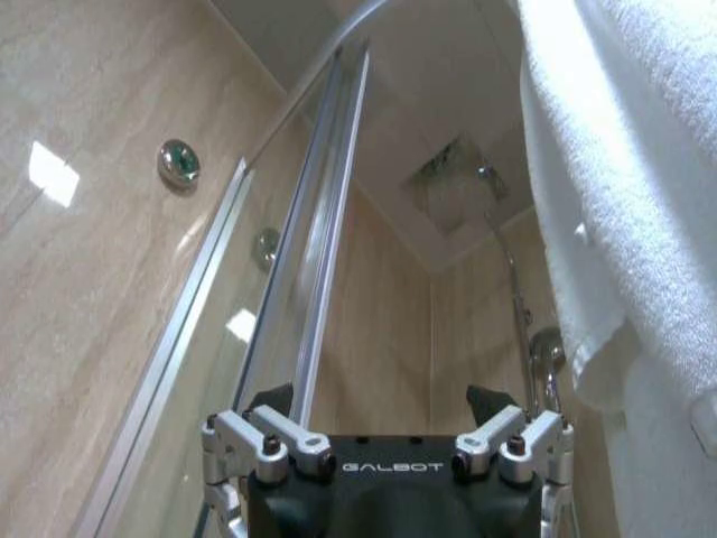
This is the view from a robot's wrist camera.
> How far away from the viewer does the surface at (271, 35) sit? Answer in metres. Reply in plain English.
The distance from the camera to the surface at (271, 35) is 1.111 m.
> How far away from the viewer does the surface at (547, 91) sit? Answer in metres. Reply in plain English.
The distance from the camera to the surface at (547, 91) is 0.346 m.
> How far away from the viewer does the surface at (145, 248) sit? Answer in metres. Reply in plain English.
The distance from the camera to the surface at (145, 248) is 0.726 m.
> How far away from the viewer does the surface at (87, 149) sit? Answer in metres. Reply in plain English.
The distance from the camera to the surface at (87, 149) is 0.709 m.
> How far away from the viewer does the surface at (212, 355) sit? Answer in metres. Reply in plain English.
The distance from the camera to the surface at (212, 355) is 0.729 m.
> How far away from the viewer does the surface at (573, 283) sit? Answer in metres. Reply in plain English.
The distance from the camera to the surface at (573, 283) is 0.315 m.
